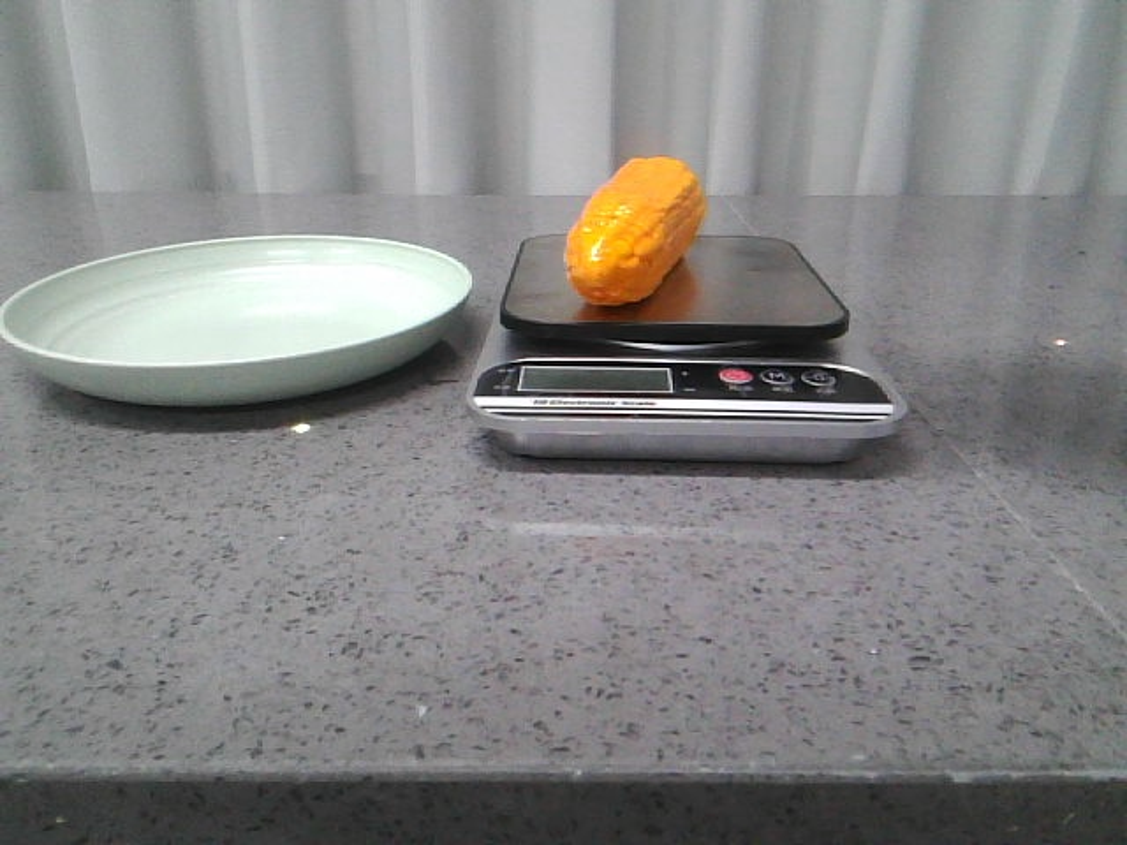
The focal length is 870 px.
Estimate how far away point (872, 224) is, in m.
0.769
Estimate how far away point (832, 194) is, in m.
0.823
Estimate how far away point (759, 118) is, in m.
0.781
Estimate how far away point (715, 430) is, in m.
0.275
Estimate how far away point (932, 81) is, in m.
0.799
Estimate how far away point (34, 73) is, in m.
0.789
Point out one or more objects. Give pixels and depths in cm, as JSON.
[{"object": "orange corn cob", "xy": [631, 235], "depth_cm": 31.7}, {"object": "white pleated curtain", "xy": [99, 97], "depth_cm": 73.6}, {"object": "pale green plate", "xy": [147, 326], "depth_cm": 42.5}, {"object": "silver black kitchen scale", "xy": [566, 377], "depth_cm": 32.2}]
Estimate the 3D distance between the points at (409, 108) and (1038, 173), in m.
0.558
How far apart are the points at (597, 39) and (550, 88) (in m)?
0.059
